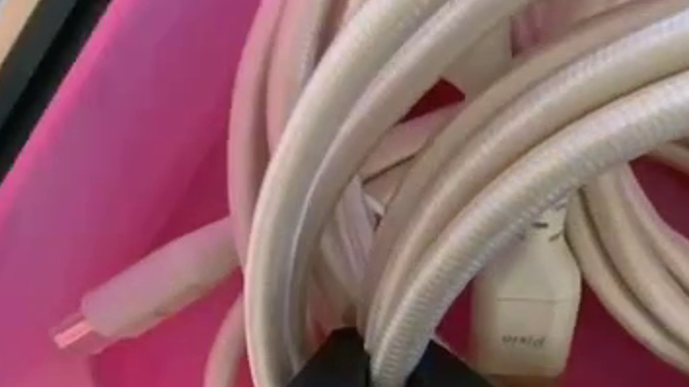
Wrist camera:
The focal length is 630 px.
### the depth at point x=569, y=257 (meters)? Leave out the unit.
0.108

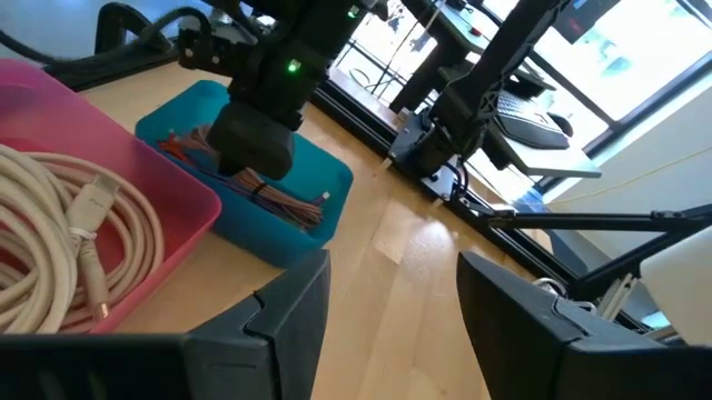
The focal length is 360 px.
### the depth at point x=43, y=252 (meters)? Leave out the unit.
0.200

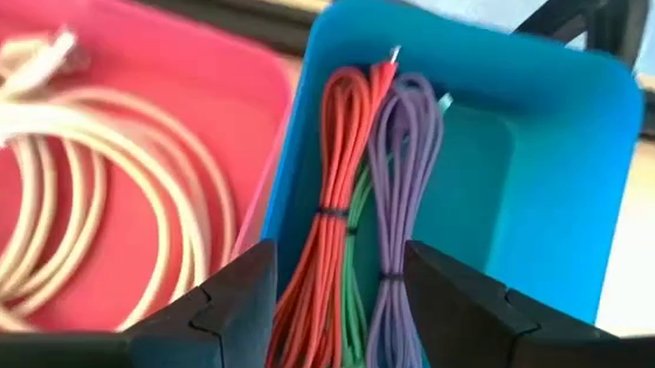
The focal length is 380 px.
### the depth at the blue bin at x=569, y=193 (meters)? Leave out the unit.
0.173

